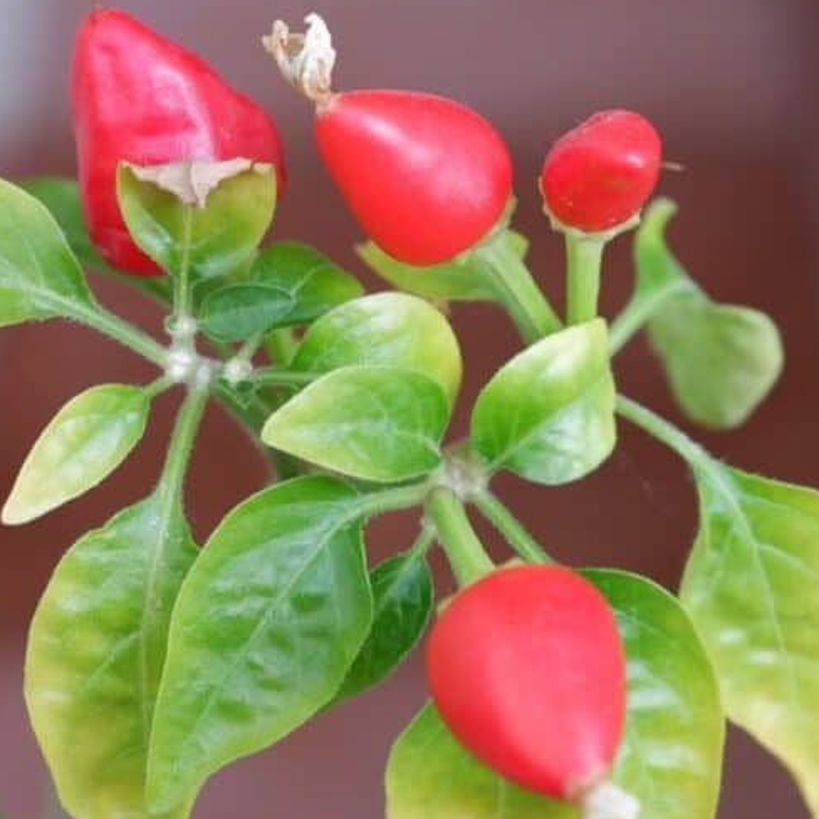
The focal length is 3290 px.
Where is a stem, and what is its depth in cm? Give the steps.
Pixel: (180, 450)
Opposite edges: (163, 511), (197, 390)
Size in the image = √((197 − 163)² + (511 − 390)²) = 126 px
Real size ≈ 1.1 cm
Distance from the camera = focal length × real size ÷ size in the image = 3290 × 1.1 ÷ 126 = 28.7 cm
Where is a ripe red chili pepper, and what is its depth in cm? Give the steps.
Pixel: (150, 121)
Opposite edges: (150, 272), (153, 32)
Size in the image = √((153 − 150)² + (272 − 32)²) = 240 px
Real size ≈ 2.1 cm
Distance from the camera = focal length × real size ÷ size in the image = 3290 × 2.1 ÷ 240 = 28.8 cm
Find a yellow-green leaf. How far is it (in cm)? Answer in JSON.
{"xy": [786, 620], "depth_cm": 28.8}
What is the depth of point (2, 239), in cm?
28.9
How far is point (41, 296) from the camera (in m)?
0.29
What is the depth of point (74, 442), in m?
0.29
